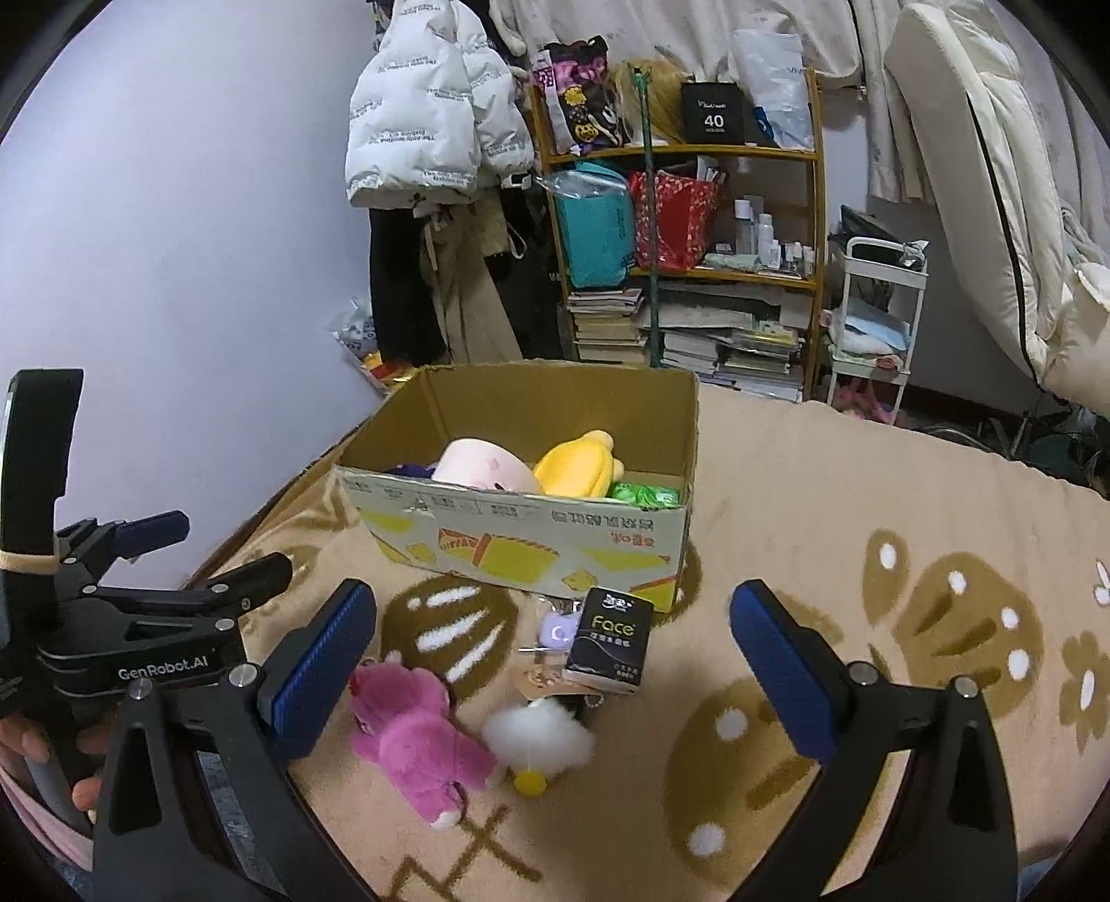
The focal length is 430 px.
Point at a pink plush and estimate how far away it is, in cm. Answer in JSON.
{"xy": [406, 734], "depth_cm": 20.1}
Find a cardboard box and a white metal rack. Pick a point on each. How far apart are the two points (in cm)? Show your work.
Cardboard box: pixel (533, 543), depth ≈ 26.7 cm
White metal rack: pixel (857, 267), depth ≈ 63.9 cm
Gap across the image ≈ 76.7 cm
Depth gap = 63.9 - 26.7 = 37.2 cm
Distance = √(gap across the image² + depth gap²) = √(76.7² + 37.2²) = 85.2 cm
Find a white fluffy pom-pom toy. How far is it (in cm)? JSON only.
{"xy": [538, 740], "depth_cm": 19.4}
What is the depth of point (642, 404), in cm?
34.3
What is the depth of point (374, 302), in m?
1.058
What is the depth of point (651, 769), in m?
0.200
